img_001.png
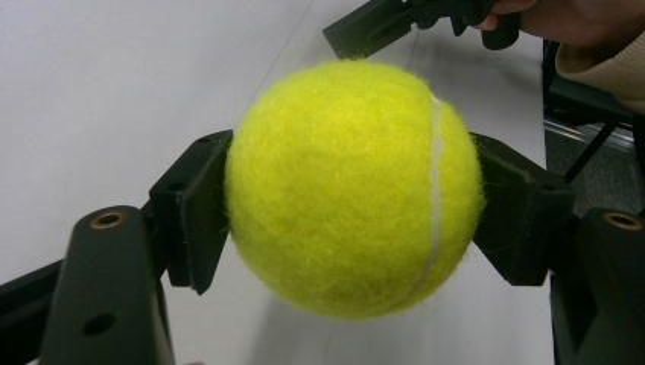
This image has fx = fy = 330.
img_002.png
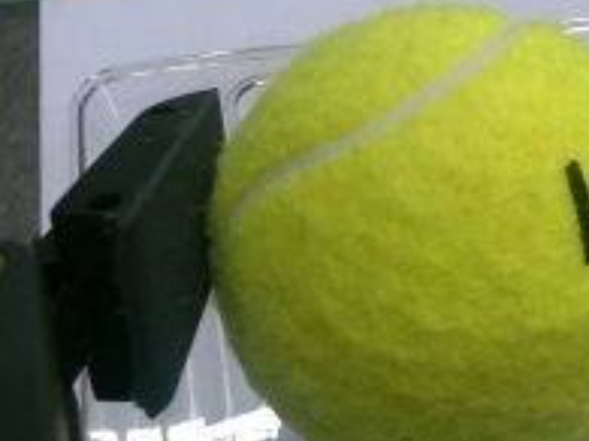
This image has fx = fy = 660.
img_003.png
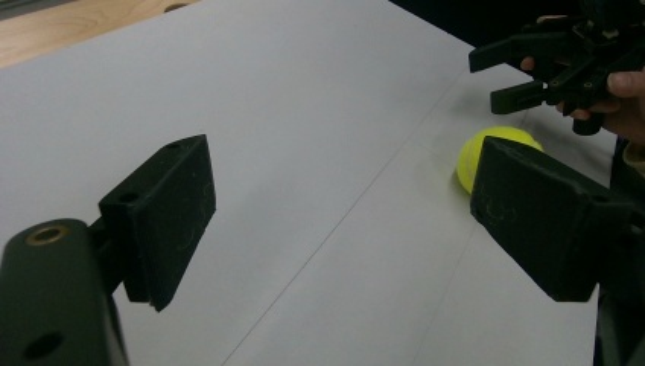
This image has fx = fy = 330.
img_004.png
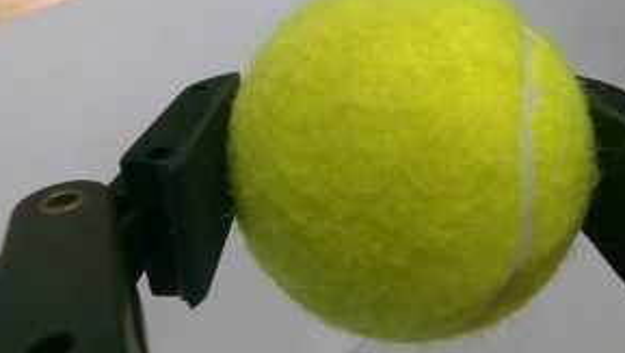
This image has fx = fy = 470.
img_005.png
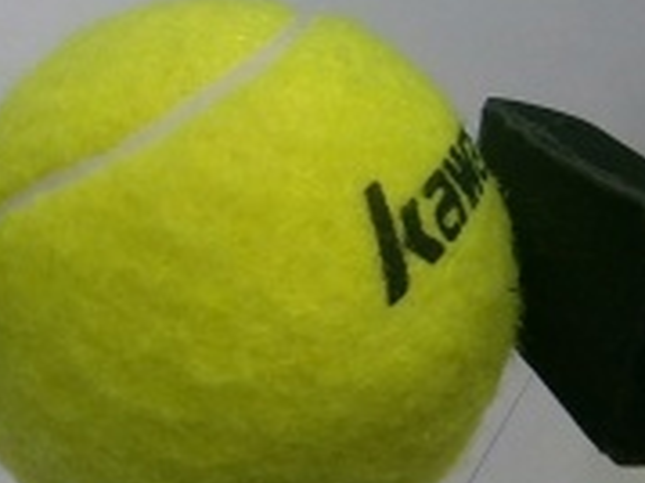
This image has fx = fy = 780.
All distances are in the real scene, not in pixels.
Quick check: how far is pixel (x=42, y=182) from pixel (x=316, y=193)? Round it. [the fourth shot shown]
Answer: About 23 cm
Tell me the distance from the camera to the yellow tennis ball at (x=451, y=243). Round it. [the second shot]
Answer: About 6 cm
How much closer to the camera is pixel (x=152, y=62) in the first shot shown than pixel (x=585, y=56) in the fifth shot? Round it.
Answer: 15 cm
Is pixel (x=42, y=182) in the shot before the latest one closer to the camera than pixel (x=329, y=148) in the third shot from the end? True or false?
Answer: True
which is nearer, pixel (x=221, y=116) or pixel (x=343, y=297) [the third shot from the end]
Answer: Pixel (x=343, y=297)
